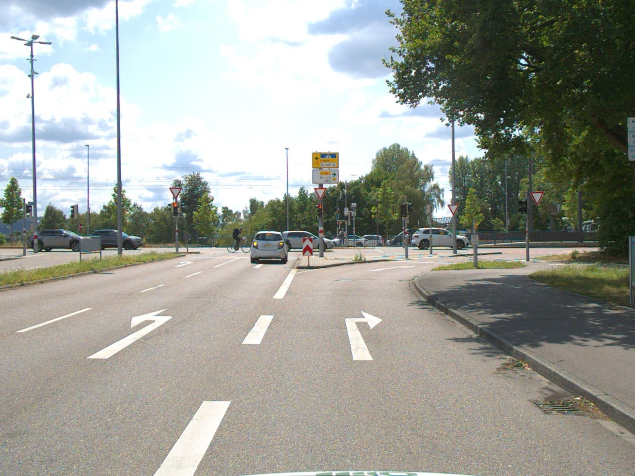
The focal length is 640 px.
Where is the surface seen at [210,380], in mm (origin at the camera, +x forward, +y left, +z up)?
(6620, 1099, -1402)

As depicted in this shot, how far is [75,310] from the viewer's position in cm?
1210

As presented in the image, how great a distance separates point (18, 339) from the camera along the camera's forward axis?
29.4 feet

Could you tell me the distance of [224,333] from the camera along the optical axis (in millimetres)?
9664

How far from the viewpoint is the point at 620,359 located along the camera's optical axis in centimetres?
708

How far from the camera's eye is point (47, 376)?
666cm

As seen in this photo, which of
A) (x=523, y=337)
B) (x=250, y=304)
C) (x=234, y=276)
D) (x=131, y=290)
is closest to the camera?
(x=523, y=337)

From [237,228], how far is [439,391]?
39.4m

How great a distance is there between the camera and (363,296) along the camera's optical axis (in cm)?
1556

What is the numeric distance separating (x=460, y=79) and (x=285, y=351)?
8.66 m

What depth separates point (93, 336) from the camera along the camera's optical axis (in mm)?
9229

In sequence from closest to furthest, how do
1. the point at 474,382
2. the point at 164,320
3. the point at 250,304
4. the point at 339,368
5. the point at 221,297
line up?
1. the point at 474,382
2. the point at 339,368
3. the point at 164,320
4. the point at 250,304
5. the point at 221,297

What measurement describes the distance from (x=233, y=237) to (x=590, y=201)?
23287mm

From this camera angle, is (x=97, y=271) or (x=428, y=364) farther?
(x=97, y=271)

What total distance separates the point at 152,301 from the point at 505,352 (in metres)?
8.03

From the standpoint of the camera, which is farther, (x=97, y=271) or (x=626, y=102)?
(x=97, y=271)

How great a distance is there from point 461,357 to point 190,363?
10.8 feet

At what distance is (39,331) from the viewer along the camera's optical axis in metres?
9.78

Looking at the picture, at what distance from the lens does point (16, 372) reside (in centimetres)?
679

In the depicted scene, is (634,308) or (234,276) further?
(234,276)

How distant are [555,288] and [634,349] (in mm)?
7222

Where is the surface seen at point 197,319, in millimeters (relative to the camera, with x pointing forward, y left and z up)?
(11109, 2071, -1335)

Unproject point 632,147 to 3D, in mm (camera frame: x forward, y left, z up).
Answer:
(11353, -5642, 1549)
